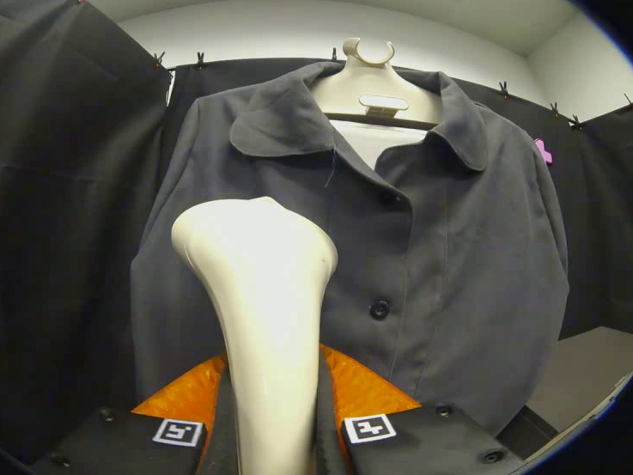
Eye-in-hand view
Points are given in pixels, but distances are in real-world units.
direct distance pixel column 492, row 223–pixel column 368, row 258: 0.129 m
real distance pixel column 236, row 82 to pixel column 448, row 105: 1.077 m
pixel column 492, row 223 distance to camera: 0.225 m
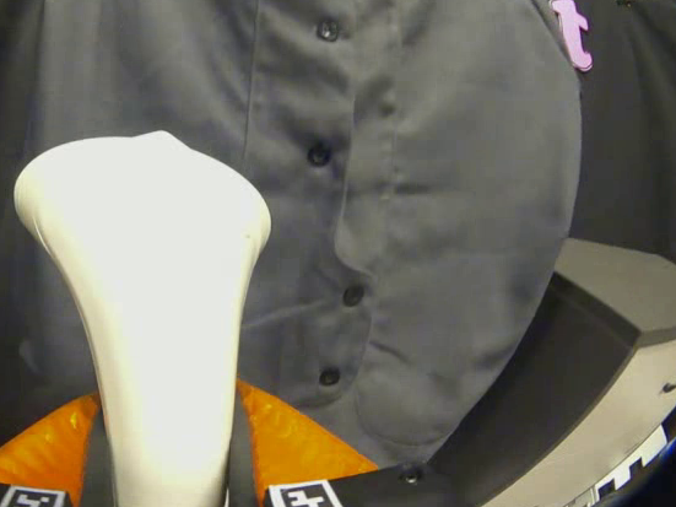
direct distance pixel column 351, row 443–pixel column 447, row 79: 0.327 m
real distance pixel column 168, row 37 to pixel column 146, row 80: 0.040 m
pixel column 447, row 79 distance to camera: 0.260 m
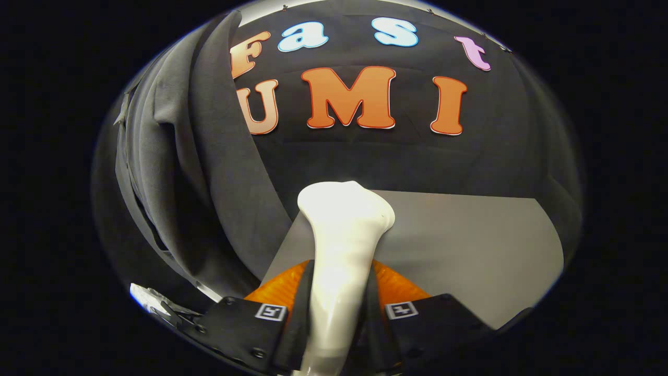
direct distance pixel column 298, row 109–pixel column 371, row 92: 0.342 m
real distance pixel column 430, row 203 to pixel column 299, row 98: 0.732 m
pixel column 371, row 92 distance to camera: 0.584 m
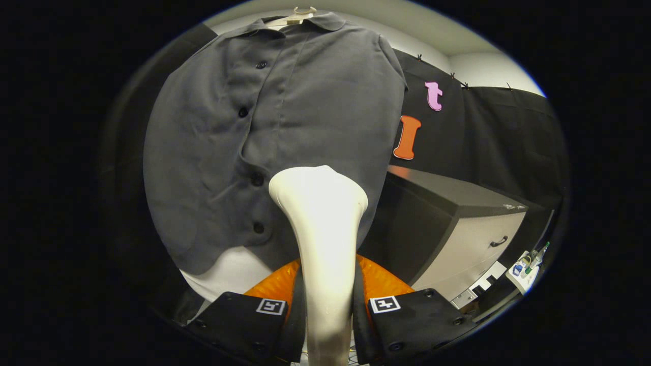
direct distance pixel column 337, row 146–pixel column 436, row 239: 0.182 m
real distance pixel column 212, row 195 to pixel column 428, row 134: 1.234 m
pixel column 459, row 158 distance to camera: 1.047 m
